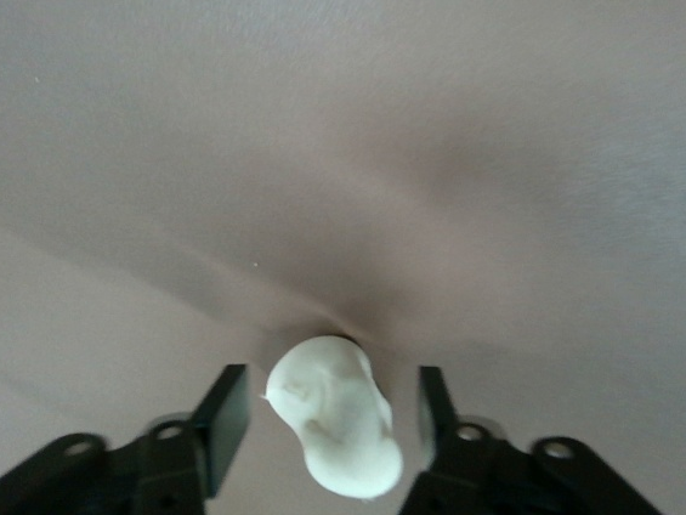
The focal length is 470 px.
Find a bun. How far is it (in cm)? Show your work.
Location: (333, 416)
Edges: (296, 345), (385, 492)
Size in pixels = sqrt((385 - 296)^2 + (492 - 345)^2) = 172 px
Real size: about 6.1 cm
Distance from the camera = focal length * real size / size in pixels = 470 * 6.1 / 172 = 16.7 cm
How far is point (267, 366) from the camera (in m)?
0.200
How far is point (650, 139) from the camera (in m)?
0.149
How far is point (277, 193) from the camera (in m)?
0.174
